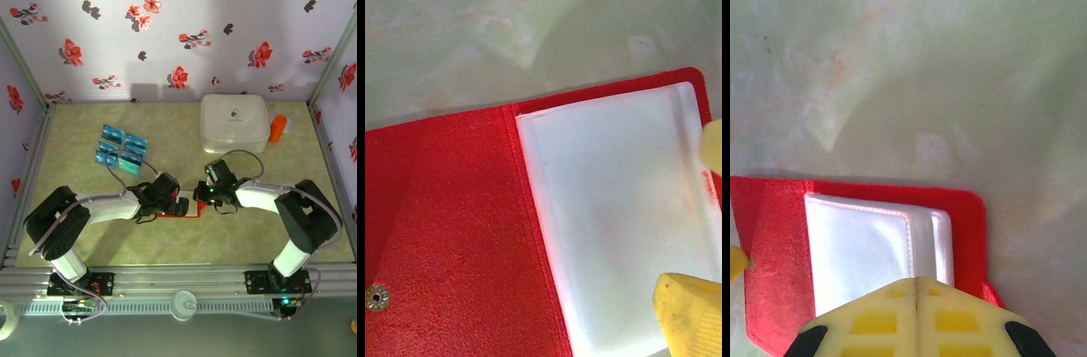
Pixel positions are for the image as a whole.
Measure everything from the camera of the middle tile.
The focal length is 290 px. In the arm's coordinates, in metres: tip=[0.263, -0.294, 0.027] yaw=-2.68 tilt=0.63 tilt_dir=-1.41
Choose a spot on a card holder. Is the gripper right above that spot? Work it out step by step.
Card holder: pixel (453, 223)
Where the gripper would land: (501, 262)
Offset right in the image ≈ -0.017 m
Offset up in the image ≈ 0.014 m
Image right, in the arm's axes = (cos(yaw), sin(yaw)) = (cos(-2.68), sin(-2.68)) = (-0.895, -0.445)
Image up, in the arm's axes = (-sin(yaw), cos(yaw)) = (0.445, -0.895)
Move = offset right · image right + offset up · image up = -0.017 · (-0.895, -0.445) + 0.014 · (0.445, -0.895) = (0.021, -0.005) m
New position = tip + move = (0.263, -0.294) + (0.021, -0.005) = (0.284, -0.299) m
Distance to move = √(0.021² + (-0.005)²) = 0.022 m
Lined up (within 0.02 m)? 0.022 ≥ 0.02, so no
